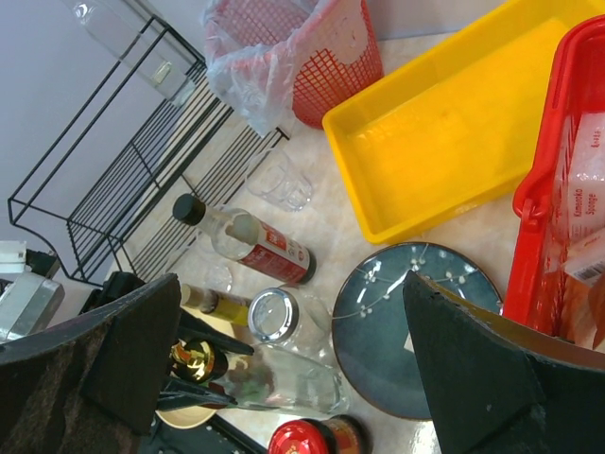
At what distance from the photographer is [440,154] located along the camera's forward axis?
1.770 feet

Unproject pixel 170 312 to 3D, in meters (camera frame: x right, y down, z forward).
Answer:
(-0.048, 0.030, 0.135)

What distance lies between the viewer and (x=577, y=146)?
0.296 meters

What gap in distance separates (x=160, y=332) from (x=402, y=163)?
0.504m

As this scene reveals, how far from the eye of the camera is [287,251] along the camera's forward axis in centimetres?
51.5

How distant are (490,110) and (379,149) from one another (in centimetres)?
16.6

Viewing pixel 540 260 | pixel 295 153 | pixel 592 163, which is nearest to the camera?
pixel 540 260

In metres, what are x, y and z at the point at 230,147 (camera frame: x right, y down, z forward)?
(-0.152, -0.175, 0.782)

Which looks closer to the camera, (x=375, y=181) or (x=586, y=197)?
(x=586, y=197)

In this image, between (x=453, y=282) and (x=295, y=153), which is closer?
(x=453, y=282)

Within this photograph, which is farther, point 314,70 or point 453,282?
point 314,70

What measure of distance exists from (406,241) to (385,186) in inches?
4.02

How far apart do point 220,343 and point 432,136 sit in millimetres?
433

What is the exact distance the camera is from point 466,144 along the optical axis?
0.524 m

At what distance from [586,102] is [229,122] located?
0.663m

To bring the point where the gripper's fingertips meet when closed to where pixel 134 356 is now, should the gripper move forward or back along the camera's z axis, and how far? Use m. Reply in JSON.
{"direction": "back", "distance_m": 0.044}

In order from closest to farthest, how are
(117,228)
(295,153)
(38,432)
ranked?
(38,432) → (295,153) → (117,228)

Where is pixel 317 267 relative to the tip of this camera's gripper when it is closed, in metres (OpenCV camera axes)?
(0.027, 0.038, 0.430)

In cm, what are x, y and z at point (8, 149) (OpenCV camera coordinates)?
(-57.3, -15.6, 71.3)

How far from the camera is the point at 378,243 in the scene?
1.583 feet

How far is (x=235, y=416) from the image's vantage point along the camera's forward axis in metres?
0.559

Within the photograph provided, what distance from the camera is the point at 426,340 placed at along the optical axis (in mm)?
123

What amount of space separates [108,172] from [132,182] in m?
0.053

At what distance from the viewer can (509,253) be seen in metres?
0.449

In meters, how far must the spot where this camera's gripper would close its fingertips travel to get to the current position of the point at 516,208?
0.168

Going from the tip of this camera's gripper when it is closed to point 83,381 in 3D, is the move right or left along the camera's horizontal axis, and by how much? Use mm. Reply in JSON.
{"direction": "left", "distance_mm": 44}

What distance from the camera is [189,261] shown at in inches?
28.71
